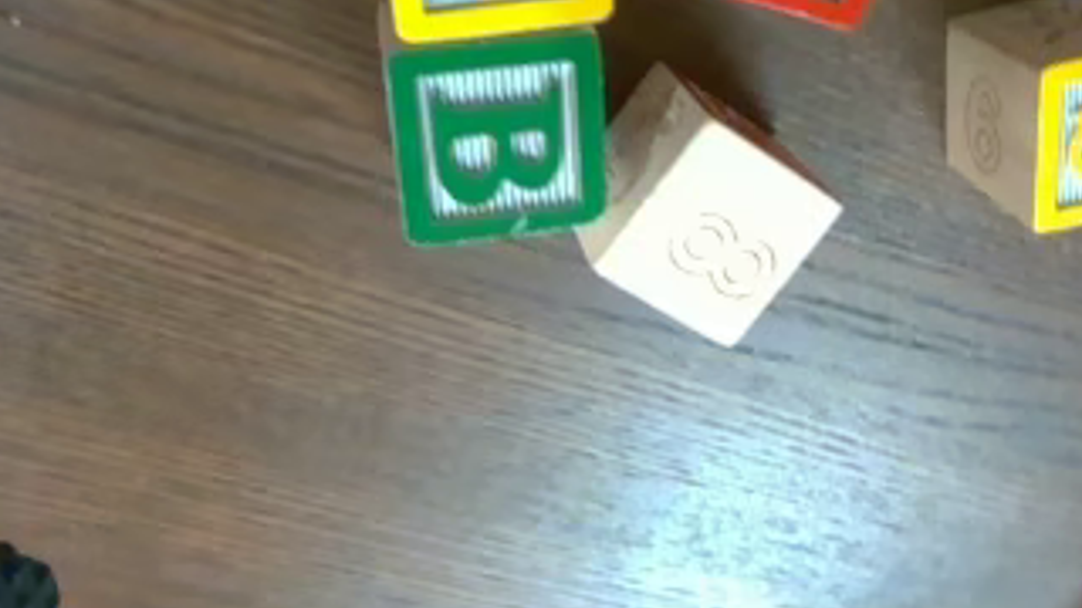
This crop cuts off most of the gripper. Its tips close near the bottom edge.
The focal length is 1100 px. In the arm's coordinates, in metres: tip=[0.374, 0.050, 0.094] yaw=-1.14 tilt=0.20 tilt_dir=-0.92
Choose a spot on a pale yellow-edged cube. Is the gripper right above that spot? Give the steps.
Pale yellow-edged cube: at (715, 224)
Spot straight below the gripper: (486, 237)
Offset right in the picture ≈ 0.036 m
Offset up in the picture ≈ -0.001 m
Picture right, in the arm's axes = (cos(yaw), sin(yaw)) = (cos(-1.14), sin(-1.14)) = (0.418, -0.909)
Picture up, in the arm's axes = (-sin(yaw), cos(yaw)) = (0.909, 0.418)
Move = offset right × picture right + offset up × picture up = 0.036 × (0.418, -0.909) + (-0.001) × (0.909, 0.418) = (0.014, -0.033) m
Goal = tip + move = (0.374, 0.050) + (0.014, -0.033) = (0.388, 0.017) m
Length of the move = √(0.014² + (-0.033)²) = 0.036 m
Lined up (within 0.02 m)? 0.036 ≥ 0.02, so no
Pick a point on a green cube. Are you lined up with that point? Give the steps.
Green cube: at (498, 99)
Spot straight below the gripper: (486, 237)
Offset right in the picture ≈ 0.002 m
Offset up in the picture ≈ 0.022 m
Picture right, in the arm's axes = (cos(yaw), sin(yaw)) = (cos(-1.14), sin(-1.14)) = (0.418, -0.909)
Picture up, in the arm's axes = (-sin(yaw), cos(yaw)) = (0.909, 0.418)
Move = offset right × picture right + offset up × picture up = 0.002 × (0.418, -0.909) + 0.022 × (0.909, 0.418) = (0.021, 0.007) m
Goal = tip + move = (0.374, 0.050) + (0.021, 0.007) = (0.395, 0.057) m
Length of the move = √(0.021² + 0.007²) = 0.022 m
Lined up (within 0.02 m)? 0.022 ≥ 0.02, so no
